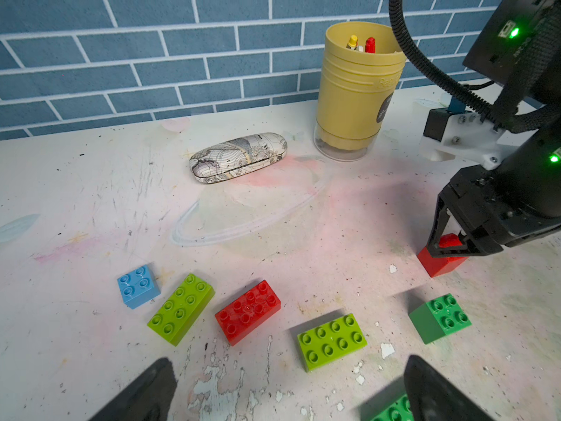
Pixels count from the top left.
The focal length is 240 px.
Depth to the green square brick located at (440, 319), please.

about 22.3 cm

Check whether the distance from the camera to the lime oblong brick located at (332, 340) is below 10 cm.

no

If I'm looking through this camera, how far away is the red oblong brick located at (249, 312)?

about 24.5 cm

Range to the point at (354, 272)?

about 29.2 cm

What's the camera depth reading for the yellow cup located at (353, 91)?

about 32.7 cm

